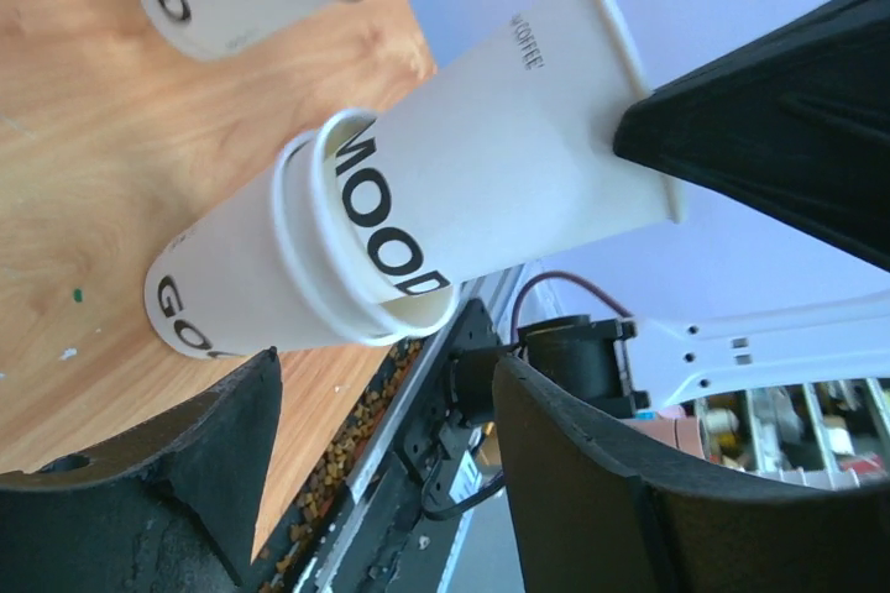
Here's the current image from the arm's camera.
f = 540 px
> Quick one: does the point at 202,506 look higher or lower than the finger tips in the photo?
Lower
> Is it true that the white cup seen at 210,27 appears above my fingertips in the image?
Yes
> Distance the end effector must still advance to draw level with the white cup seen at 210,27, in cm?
20.4 cm
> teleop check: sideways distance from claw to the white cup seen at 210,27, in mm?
Left by 94 mm
